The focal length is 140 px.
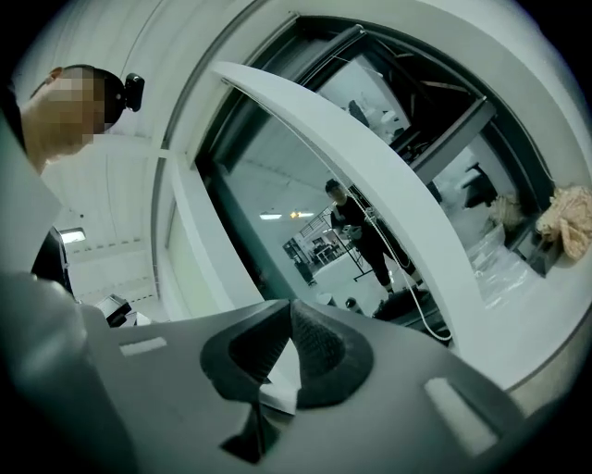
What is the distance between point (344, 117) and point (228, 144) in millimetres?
1391

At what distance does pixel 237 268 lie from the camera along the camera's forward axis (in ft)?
2.622

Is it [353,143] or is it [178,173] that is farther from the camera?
[178,173]

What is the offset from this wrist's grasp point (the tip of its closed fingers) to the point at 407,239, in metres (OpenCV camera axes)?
(0.245, -0.039, 0.144)

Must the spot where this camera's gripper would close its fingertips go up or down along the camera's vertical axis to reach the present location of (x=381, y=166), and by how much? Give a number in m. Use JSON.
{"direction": "up", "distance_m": 0.191}

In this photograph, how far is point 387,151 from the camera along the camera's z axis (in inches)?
9.26

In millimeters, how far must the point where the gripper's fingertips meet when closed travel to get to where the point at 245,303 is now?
729

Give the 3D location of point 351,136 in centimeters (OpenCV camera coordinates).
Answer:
(12.5, -21.7, 26.7)

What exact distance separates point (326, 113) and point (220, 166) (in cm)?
142.6

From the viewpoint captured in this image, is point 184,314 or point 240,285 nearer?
point 240,285

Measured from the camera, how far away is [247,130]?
1137mm

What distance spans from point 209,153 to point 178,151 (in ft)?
1.030

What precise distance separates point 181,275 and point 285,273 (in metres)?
1.580

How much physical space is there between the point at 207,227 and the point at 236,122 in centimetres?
103.4

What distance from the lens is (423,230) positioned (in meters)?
0.220

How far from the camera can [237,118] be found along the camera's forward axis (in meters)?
1.031

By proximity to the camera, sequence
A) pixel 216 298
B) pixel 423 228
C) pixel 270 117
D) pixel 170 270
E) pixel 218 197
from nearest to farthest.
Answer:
pixel 423 228 < pixel 216 298 < pixel 270 117 < pixel 218 197 < pixel 170 270

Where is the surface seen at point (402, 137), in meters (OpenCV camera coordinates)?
(0.873, -0.776, 0.837)

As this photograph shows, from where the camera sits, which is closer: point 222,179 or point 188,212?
point 188,212

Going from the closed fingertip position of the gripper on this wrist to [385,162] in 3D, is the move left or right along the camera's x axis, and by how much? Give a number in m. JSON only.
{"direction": "right", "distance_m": 0.192}

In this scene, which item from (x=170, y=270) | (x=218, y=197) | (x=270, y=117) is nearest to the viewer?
(x=270, y=117)

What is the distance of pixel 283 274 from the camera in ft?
3.348

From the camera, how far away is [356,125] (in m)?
0.255

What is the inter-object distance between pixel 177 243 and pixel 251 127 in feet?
5.365

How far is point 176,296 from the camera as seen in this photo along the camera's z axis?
1.613 meters

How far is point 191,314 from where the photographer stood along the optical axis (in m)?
1.621

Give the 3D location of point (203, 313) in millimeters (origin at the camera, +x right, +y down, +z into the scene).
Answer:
(-1100, 959, 1349)
